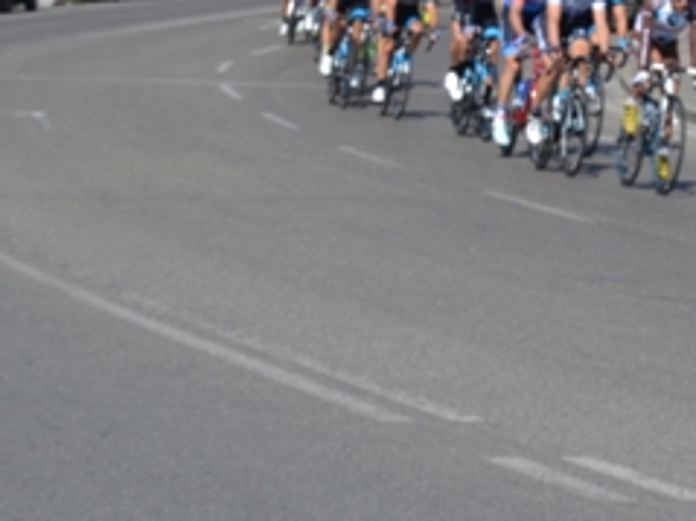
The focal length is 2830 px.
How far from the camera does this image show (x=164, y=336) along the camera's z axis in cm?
1225

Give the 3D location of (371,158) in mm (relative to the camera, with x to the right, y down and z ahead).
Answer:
(185, -812, 22557)

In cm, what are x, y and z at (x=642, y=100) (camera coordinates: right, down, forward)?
(213, -116, 2041)

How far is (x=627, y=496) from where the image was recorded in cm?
874

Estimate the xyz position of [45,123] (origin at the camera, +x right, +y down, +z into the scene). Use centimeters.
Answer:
(-267, -121, 2516)

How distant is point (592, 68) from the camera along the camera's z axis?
846 inches

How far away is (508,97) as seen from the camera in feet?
75.5

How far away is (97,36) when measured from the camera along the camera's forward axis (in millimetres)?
42975

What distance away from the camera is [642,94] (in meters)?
20.2

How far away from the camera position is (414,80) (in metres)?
34.0

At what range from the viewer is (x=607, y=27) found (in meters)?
21.4

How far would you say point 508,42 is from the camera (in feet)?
77.3
